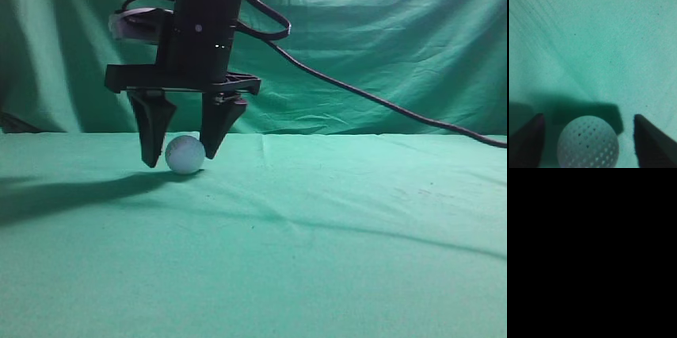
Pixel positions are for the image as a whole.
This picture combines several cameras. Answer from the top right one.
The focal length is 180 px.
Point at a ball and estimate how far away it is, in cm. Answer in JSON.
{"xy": [588, 143], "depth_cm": 11.5}
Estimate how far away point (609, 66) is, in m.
0.152
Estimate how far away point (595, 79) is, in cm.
15.2
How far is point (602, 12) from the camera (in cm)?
15.2
